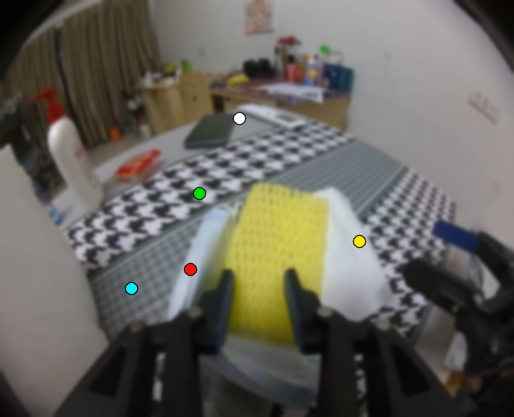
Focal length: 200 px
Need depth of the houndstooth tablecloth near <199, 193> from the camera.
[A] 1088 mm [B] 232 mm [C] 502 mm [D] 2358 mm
[B] 232 mm
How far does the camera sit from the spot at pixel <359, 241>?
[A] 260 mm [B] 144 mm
[B] 144 mm
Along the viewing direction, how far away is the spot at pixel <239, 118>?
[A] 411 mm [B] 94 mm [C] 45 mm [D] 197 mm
[A] 411 mm
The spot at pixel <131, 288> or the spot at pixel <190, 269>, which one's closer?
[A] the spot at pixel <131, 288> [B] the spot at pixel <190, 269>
[B] the spot at pixel <190, 269>
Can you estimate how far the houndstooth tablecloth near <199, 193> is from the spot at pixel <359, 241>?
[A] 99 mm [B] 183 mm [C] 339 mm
[B] 183 mm
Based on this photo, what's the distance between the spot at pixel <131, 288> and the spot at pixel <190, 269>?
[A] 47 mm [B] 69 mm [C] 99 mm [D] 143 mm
[C] 99 mm
